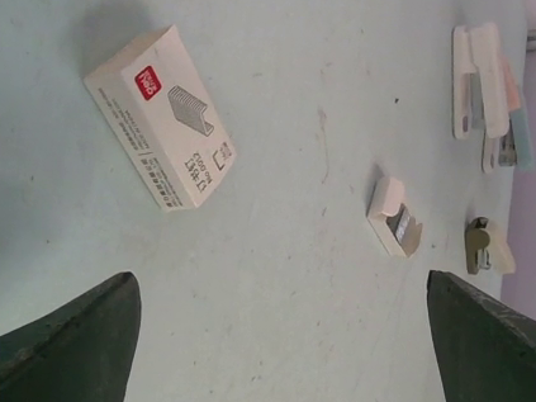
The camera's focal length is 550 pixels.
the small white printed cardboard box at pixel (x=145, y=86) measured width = 3 centimeters
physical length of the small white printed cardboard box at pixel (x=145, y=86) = 6 centimeters
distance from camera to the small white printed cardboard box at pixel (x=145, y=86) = 17 centimeters
